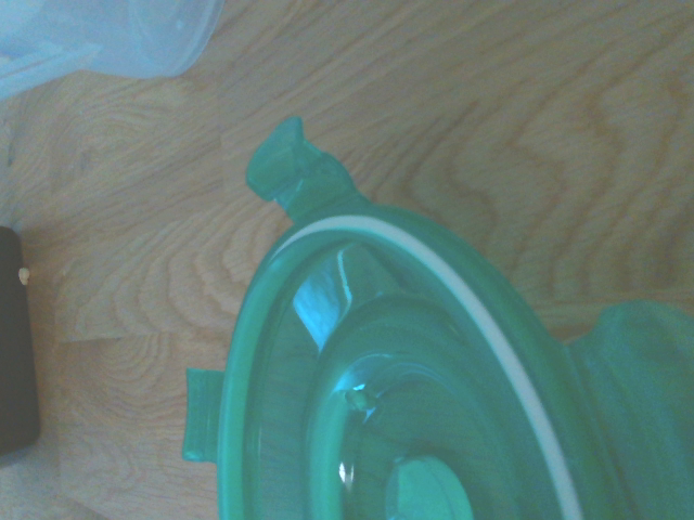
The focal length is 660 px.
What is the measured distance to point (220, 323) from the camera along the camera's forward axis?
9.70 inches

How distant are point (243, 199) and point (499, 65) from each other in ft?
0.38

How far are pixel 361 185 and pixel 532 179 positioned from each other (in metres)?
0.06

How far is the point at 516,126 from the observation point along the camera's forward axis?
0.14 metres

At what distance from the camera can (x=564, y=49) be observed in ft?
0.42

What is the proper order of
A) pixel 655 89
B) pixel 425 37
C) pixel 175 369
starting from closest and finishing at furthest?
pixel 655 89 → pixel 425 37 → pixel 175 369

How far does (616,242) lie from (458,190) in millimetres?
40

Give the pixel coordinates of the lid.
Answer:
(401, 390)

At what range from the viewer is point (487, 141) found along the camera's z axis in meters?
0.14

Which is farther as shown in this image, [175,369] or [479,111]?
[175,369]

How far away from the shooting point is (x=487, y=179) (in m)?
0.14

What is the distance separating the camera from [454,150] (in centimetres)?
15.0

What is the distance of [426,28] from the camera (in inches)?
6.20

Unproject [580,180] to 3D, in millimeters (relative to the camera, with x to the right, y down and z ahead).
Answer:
(44, -14, 125)

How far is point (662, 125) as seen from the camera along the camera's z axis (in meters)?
0.11

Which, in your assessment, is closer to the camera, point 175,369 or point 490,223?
point 490,223

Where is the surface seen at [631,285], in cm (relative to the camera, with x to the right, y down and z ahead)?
(5.1, 0.6, 11.9)
